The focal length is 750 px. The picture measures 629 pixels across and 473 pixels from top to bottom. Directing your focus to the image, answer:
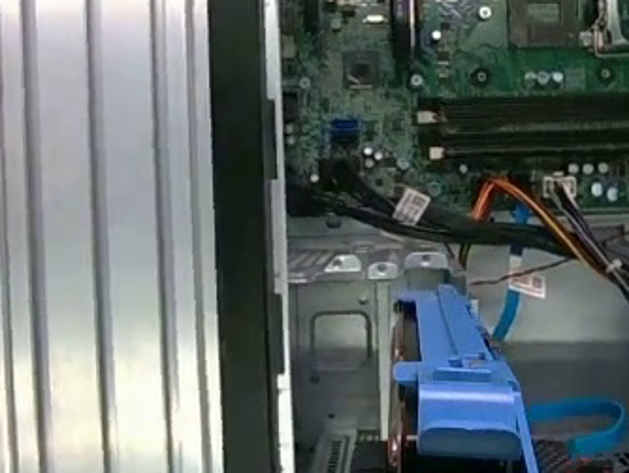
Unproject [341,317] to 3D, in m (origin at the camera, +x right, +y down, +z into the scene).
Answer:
(0.018, 0.049, 0.467)

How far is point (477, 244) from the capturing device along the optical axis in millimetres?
388

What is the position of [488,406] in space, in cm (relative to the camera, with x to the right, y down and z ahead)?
(3.0, 2.9, 12.6)

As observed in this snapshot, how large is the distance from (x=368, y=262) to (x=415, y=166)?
14.8 cm

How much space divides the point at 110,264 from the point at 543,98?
0.284 meters

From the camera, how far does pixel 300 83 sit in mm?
444

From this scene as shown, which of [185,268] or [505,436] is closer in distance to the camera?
[505,436]

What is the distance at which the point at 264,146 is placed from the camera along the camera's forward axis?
0.960 ft

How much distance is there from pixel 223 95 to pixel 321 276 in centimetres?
8.2

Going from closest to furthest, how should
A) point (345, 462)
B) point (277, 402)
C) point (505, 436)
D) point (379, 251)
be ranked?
point (505, 436) < point (277, 402) < point (345, 462) < point (379, 251)

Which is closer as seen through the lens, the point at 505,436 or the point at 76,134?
the point at 505,436

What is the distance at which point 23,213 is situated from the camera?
0.487 metres

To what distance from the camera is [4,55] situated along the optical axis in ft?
1.584

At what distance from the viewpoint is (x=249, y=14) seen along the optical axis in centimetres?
28.9

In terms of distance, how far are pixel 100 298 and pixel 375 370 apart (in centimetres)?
17.8

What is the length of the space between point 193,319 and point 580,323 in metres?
0.242

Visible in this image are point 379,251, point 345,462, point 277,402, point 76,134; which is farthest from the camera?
point 76,134

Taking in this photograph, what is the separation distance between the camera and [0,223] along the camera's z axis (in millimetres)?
490

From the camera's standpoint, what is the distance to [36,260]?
1.612 feet

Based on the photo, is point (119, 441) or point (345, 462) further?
point (119, 441)

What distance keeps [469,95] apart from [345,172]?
3.94 inches

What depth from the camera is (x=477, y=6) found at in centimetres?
43.2

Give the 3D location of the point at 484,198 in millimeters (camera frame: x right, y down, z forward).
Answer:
(94, -21, 402)
